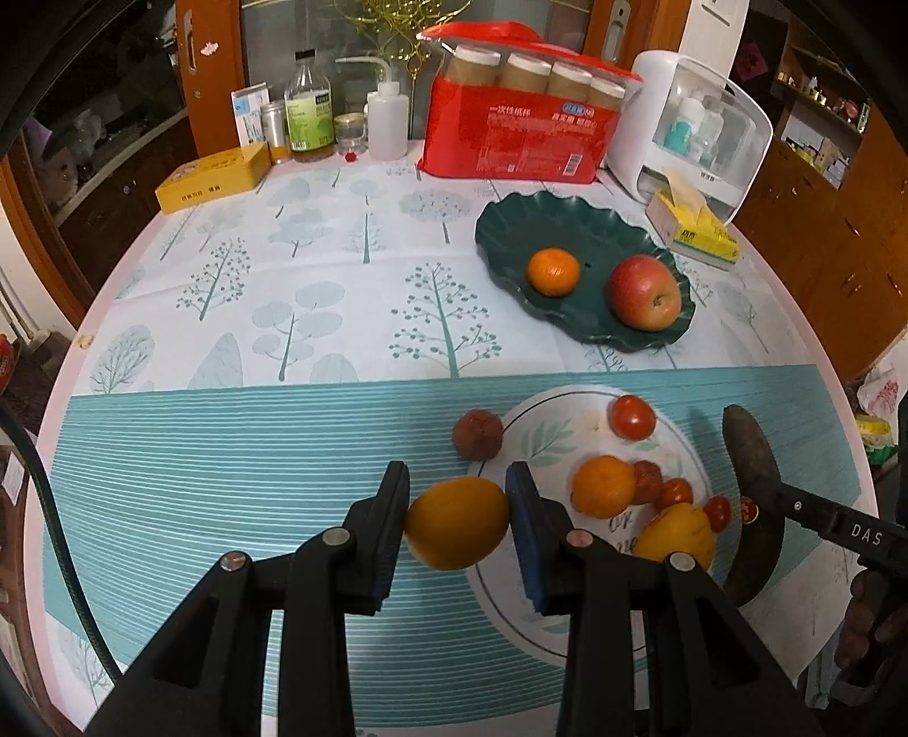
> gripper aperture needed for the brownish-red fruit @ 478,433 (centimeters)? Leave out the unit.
3.1
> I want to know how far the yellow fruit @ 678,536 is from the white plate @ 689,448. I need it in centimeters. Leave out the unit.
11.0
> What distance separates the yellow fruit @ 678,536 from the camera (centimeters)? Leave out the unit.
15.6
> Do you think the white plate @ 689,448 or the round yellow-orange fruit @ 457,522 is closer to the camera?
round yellow-orange fruit
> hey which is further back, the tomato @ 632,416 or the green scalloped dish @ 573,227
green scalloped dish
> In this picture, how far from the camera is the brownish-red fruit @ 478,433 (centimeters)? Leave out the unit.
20.2
